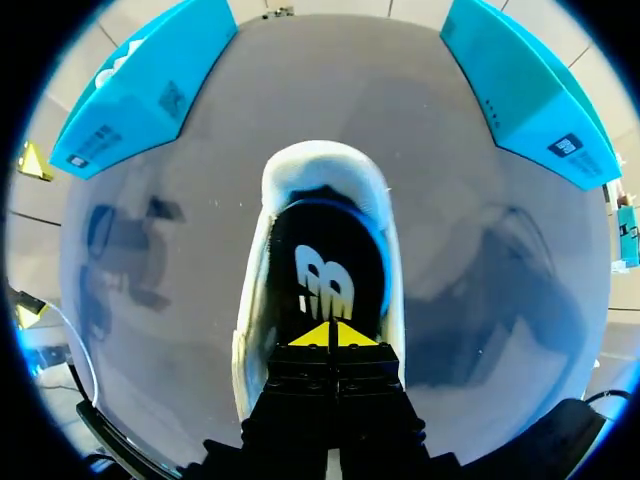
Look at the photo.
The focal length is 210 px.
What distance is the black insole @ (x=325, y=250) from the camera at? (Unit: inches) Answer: 3.3
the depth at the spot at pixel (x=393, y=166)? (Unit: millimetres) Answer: 184
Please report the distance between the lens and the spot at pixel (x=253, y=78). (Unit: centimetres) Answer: 19.6
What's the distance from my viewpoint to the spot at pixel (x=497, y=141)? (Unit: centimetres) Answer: 18.4
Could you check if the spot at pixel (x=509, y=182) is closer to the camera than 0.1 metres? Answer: No
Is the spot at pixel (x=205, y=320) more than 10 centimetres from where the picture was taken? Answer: Yes
